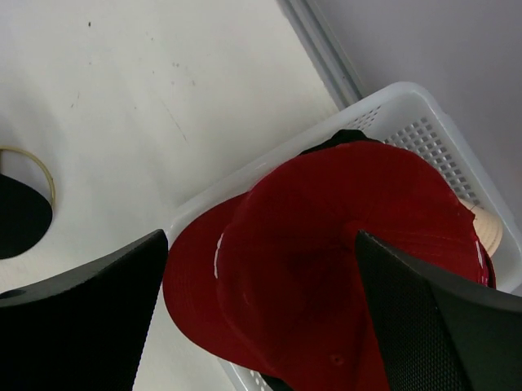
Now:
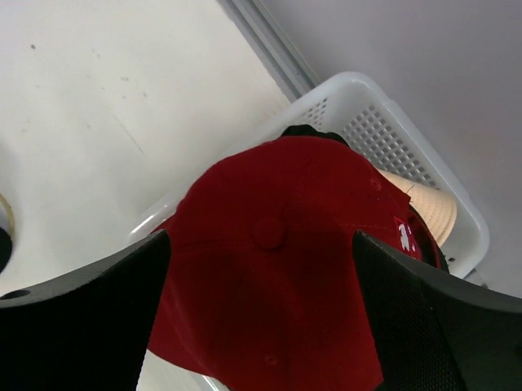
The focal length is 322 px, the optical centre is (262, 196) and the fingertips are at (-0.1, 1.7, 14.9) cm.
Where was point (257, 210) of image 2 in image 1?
[341, 211]
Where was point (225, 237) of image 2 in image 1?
[309, 234]
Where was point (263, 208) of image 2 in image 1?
[348, 209]
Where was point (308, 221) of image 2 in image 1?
[393, 228]
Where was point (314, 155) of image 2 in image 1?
[395, 163]
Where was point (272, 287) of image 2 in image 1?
[353, 289]
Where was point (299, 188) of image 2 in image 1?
[383, 194]
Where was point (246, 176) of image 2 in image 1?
[330, 176]
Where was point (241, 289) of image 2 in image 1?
[322, 287]
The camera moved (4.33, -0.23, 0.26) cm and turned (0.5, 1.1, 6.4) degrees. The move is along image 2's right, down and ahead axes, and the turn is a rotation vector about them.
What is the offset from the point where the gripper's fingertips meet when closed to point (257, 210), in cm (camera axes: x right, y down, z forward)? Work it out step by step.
Match in image 1: (341, 211)
Lens distortion: small
With the camera's turn undone = (341, 211) rotated by (-0.5, -1.1, -6.4) degrees = (336, 205)
Parallax in x = 336 - 257 = 79 px
Pixels from centre = 336 - 262 = 74 px
Depth = (focal length · move right - pixels from centre · move ahead) / parallax = (322 · 4.33 - 74 · 0.26) / 79 = (1394.26 - 19.24) / 79 = 1375.02 / 79 = 17.4 cm
Right of the camera = (x - centre x) · depth / focal length = (257 - 262) · 17.4 / 322 = -0.3 cm
Down from the camera = (y - centre y) · depth / focal length = (210 - 196) · 17.4 / 322 = 0.8 cm
From the fingertips = (right, down, depth) - fingertips = (-0.3, 0.8, 17.4) - (-0.1, 1.7, 14.9) = (-0.2, -0.9, 2.5) cm
Between the fingers? no
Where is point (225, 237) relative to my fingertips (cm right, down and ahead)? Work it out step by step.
Match in image 1: (309, 234)
Lens distortion: small
With the camera's turn undone = (309, 234) rotated by (-0.5, -1.1, -6.4) degrees = (307, 232)
Parallax in x = 307 - 225 = 82 px
Pixels from centre = 307 - 262 = 45 px
Depth = (focal length · move right - pixels from centre · move ahead) / parallax = (322 · 4.33 - 45 · 0.26) / 82 = (1394.26 - 11.7) / 82 = 1382.56 / 82 = 16.9 cm
Right of the camera = (x - centre x) · depth / focal length = (225 - 262) · 16.9 / 322 = -1.9 cm
Down from the camera = (y - centre y) · depth / focal length = (237 - 196) · 16.9 / 322 = 2.2 cm
From the fingertips = (right, down, depth) - fingertips = (-1.9, 2.2, 16.9) - (-0.1, 1.7, 14.9) = (-1.8, 0.5, 2.0) cm
Between the fingers? maybe
